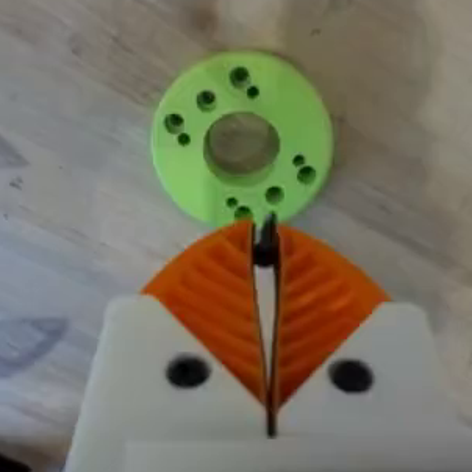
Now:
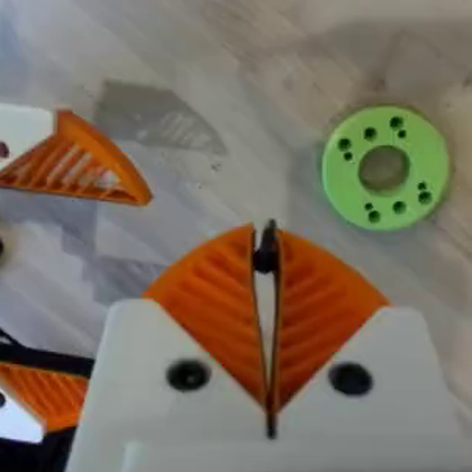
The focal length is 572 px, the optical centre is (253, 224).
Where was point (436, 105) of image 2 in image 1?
[297, 33]
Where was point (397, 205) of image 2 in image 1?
[271, 192]
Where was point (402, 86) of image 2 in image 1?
[241, 15]
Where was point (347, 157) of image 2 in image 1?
[183, 140]
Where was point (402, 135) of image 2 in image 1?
[253, 93]
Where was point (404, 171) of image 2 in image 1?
[269, 142]
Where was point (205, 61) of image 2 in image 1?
out of view
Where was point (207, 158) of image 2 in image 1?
out of view
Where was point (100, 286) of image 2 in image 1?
out of view
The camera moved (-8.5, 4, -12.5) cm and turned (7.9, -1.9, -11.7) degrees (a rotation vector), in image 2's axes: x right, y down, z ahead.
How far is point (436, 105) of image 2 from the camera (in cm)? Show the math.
In image 1: (297, 33)
Lens distortion: small
Corrected for the turn = (297, 33) rotated by (-7.9, 1.9, 11.7) degrees = (343, 130)
Shift in x = 343 - 436 = -93 px
Pixels from centre = 343 - 253 = 90 px
Depth = (focal length · move right - pixels from centre · move ahead) / shift = (572 · (-8.5) - 90 · (-12.5)) / (-93) = (-4862 - (-1125)) / (-93) = -3737 / (-93) = 40.2 cm
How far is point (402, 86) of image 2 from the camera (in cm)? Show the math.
In image 1: (241, 15)
Lens distortion: small
Corrected for the turn = (241, 15) rotated by (-7.9, 1.9, 11.7) degrees = (293, 104)
Shift in x = 293 - 402 = -109 px
Pixels from centre = 293 - 253 = 40 px
Depth = (focal length · move right - pixels from centre · move ahead) / shift = (572 · (-8.5) - 40 · (-12.5)) / (-109) = (-4862 - (-500)) / (-109) = -4362 / (-109) = 40.0 cm
